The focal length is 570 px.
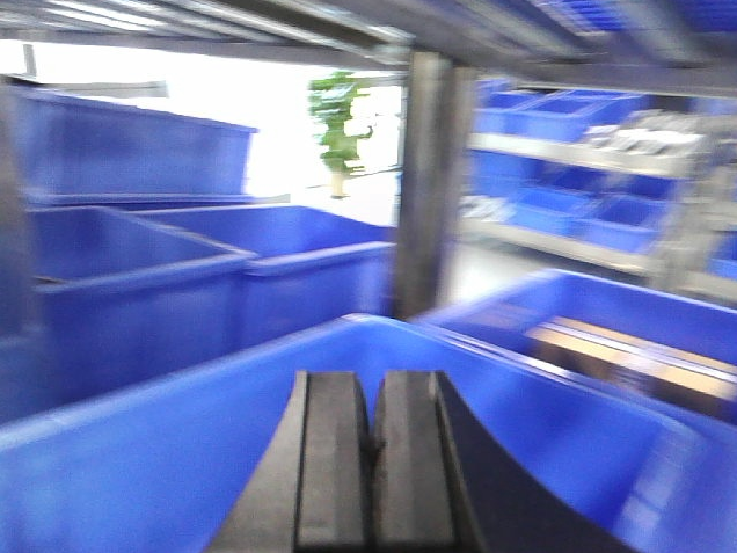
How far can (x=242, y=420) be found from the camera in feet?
1.60

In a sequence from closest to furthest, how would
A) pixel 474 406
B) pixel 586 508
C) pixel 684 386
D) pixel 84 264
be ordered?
pixel 586 508, pixel 474 406, pixel 684 386, pixel 84 264

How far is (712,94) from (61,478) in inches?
29.91

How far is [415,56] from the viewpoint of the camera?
0.74 metres

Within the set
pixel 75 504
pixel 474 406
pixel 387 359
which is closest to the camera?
pixel 75 504

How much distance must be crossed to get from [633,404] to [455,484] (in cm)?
44.3

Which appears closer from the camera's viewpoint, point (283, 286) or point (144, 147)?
point (283, 286)

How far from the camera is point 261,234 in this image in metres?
1.15

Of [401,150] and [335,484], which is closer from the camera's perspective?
[335,484]

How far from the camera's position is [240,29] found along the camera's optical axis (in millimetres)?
934

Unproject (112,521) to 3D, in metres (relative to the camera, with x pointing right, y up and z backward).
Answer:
(-0.179, -0.171, -0.412)

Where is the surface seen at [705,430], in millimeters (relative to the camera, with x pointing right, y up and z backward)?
(262, -120, -458)

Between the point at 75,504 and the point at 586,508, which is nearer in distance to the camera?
the point at 75,504

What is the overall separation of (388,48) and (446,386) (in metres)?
0.76

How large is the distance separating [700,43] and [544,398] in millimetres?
448

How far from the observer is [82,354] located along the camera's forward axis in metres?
0.60

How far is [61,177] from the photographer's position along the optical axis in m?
1.02

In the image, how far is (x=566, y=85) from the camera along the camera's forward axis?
78.9 centimetres

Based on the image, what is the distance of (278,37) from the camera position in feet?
3.25

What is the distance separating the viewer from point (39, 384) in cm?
43.4

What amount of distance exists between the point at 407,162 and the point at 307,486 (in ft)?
2.52

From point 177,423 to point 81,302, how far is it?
0.732 feet

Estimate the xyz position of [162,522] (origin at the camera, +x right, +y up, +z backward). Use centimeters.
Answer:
(-15.7, -18.7, -44.9)
